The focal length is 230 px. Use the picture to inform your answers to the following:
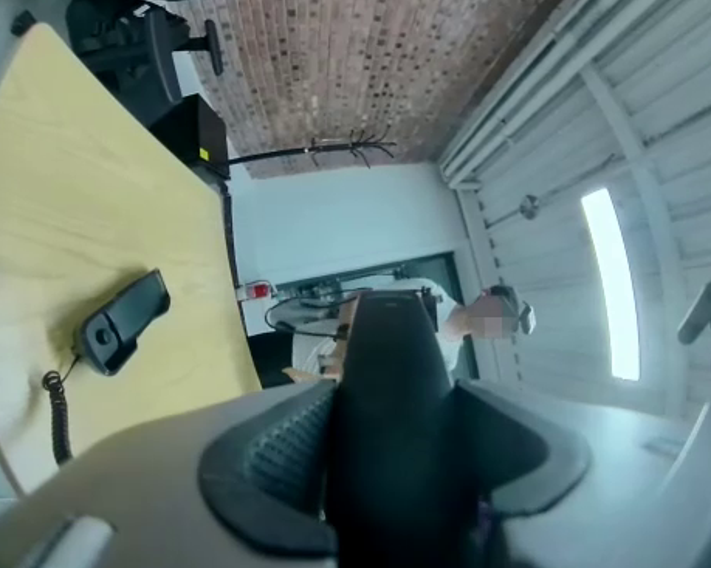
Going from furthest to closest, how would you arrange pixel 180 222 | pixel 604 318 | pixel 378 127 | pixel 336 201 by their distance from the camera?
pixel 336 201, pixel 378 127, pixel 604 318, pixel 180 222

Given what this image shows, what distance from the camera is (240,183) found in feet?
7.463

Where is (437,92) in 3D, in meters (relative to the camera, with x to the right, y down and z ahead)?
(0.581, -1.472, 1.390)

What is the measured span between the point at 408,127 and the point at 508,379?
9.428 feet

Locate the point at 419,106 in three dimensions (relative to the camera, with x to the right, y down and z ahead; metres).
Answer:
(0.471, -1.440, 1.545)

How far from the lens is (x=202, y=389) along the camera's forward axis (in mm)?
362

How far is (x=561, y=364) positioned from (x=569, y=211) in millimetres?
1362

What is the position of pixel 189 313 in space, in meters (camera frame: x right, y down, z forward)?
(-0.300, 0.055, 0.389)

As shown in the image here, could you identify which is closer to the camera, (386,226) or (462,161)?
(462,161)

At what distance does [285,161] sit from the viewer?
6.910ft

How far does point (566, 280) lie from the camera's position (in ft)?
4.721

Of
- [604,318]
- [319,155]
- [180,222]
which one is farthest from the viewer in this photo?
[319,155]

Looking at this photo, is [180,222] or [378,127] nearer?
[180,222]

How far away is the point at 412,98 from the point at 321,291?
79.41 inches

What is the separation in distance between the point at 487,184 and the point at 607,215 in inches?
61.01

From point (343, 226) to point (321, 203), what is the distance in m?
0.341

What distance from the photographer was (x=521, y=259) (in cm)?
191.8

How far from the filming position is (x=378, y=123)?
5.645 feet

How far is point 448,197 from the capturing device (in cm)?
251.2

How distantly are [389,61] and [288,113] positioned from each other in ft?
2.649

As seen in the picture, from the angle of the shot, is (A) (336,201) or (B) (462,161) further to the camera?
(A) (336,201)

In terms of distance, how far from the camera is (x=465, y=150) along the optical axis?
1839 millimetres

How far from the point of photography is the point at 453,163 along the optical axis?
6.826 ft
